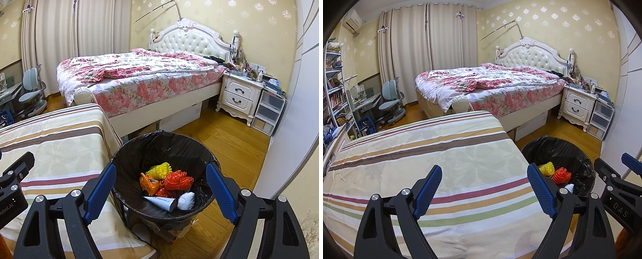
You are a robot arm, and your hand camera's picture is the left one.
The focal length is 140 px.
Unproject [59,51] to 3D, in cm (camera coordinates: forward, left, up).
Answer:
(185.7, 193.6, 150.6)

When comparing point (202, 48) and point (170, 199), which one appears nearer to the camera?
point (170, 199)

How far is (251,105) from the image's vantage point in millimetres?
1402

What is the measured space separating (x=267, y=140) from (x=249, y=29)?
5.168 feet

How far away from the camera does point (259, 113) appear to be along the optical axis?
55.02 inches

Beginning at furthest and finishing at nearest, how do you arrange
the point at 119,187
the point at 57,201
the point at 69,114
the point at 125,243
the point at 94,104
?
the point at 94,104, the point at 69,114, the point at 119,187, the point at 125,243, the point at 57,201

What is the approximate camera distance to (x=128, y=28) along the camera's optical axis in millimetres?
2626

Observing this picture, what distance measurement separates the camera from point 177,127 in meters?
1.412

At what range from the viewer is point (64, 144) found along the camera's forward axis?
26.3 cm

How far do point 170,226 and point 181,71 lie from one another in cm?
108.4

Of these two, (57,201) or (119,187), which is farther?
(119,187)

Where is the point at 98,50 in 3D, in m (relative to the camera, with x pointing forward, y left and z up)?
(2.427, 1.320, 1.702)

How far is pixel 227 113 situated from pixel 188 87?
93.8cm

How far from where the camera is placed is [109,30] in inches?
92.10

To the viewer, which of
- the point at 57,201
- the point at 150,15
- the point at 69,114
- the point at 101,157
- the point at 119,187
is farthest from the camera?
the point at 150,15

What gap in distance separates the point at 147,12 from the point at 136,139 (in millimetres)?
3302

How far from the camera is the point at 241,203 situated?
0.062 m

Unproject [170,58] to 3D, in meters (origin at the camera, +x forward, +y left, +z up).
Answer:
(1.593, -0.134, 0.888)

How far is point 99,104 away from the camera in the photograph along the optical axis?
69.6 cm

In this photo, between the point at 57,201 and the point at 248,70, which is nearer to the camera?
the point at 57,201

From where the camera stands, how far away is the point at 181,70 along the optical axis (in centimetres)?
107.3

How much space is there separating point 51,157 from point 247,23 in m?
2.421

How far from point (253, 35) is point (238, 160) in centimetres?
174.9
